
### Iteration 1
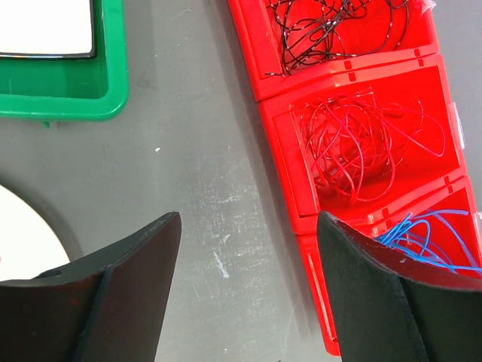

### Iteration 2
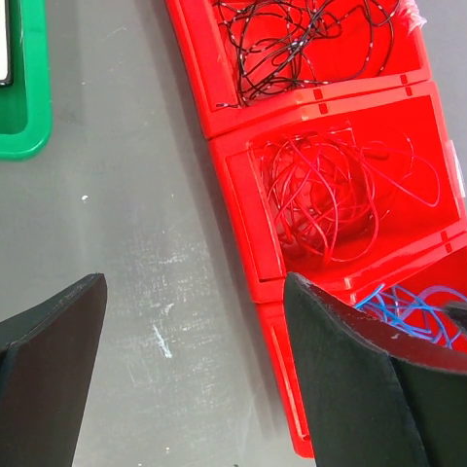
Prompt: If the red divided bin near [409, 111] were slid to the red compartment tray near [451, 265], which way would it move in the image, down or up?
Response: down

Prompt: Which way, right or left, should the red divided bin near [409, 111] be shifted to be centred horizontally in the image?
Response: left

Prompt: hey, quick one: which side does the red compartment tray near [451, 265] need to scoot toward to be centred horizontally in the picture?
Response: left

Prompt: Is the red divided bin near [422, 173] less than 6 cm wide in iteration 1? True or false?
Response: false

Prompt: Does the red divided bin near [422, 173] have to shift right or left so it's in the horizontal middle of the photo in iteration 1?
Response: left

